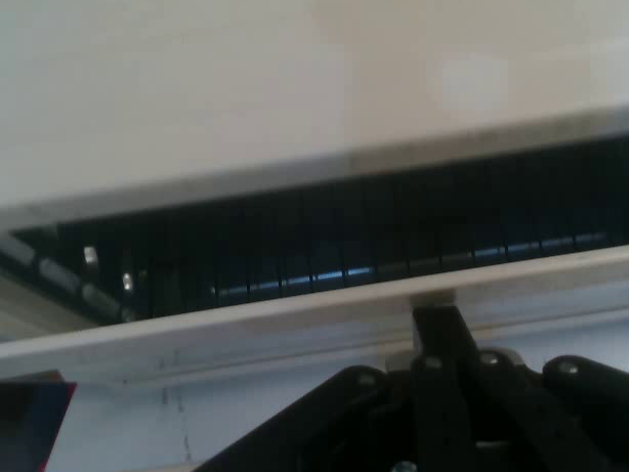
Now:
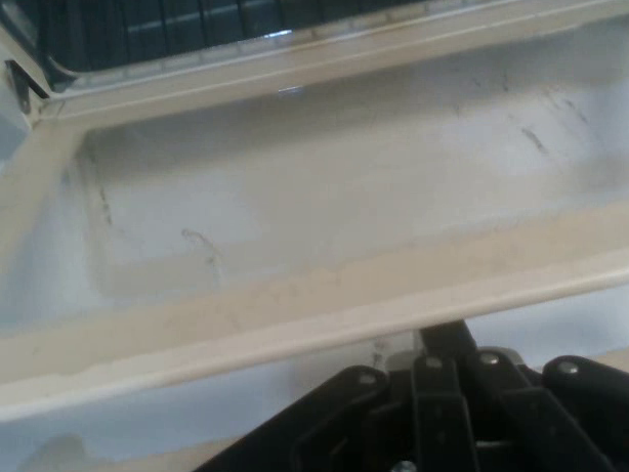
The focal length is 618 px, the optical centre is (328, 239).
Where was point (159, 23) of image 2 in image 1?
[244, 288]
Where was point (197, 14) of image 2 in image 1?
[276, 283]
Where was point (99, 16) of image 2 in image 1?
[195, 284]
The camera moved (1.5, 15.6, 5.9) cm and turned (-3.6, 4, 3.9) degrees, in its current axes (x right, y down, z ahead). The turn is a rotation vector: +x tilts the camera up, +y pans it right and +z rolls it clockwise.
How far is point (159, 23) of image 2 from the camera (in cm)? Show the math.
In image 1: (244, 288)
Lens distortion: small
Corrected for the turn = (244, 288) rotated by (3.6, -4, -3.9) degrees = (202, 257)
Shift in y = 257 - 23 = 234 px
Pixels from centre = 257 - 239 = 18 px
Depth = (focal length * move down - pixels from centre * move ahead) / shift = (618 * 15.6 - 18 * 5.9) / 234 = (9640.8 - 106.2) / 234 = 9534.6 / 234 = 40.7 cm
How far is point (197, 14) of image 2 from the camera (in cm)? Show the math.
In image 1: (276, 283)
Lens distortion: small
Corrected for the turn = (276, 283) rotated by (3.6, -4, -3.9) degrees = (234, 249)
Shift in y = 249 - 14 = 235 px
Pixels from centre = 249 - 239 = 10 px
Depth = (focal length * move down - pixels from centre * move ahead) / shift = (618 * 15.6 - 10 * 5.9) / 235 = (9640.8 - 59) / 235 = 9581.8 / 235 = 40.8 cm
